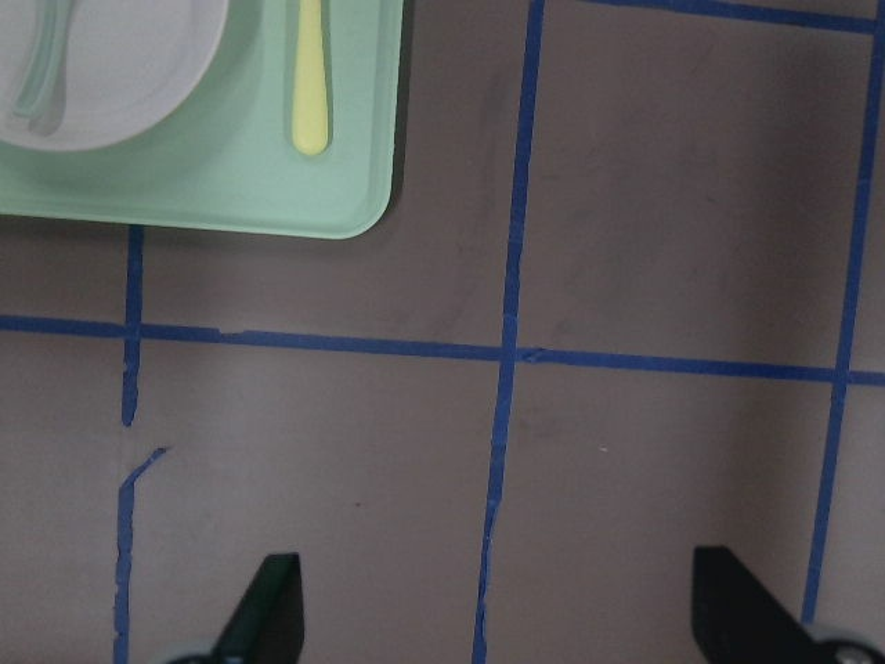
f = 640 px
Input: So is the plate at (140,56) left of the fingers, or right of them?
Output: left
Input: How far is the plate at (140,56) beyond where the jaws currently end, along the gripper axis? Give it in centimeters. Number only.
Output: 25.2
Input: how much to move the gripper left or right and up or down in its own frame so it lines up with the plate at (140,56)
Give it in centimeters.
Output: left by 20.1, up by 20.3
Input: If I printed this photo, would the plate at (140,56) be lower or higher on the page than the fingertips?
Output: higher
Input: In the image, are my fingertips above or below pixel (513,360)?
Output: below
